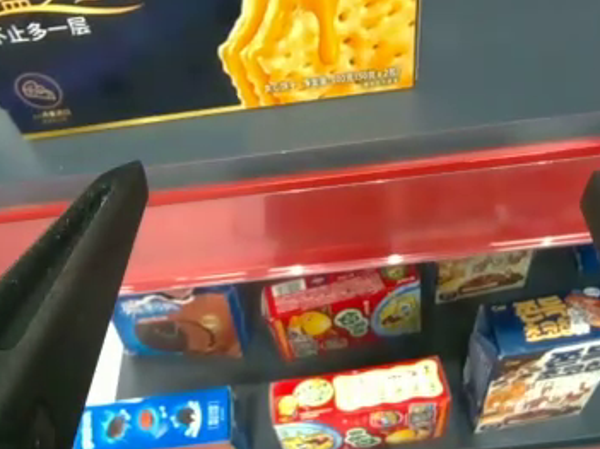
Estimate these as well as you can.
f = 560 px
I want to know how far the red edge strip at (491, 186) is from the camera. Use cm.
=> Around 20.3 cm
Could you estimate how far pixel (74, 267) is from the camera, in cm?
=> Around 9.5 cm
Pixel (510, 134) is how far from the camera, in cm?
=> Around 20.7 cm
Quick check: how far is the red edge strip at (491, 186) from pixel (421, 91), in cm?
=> Around 4.9 cm
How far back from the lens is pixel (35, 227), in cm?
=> Around 21.2 cm
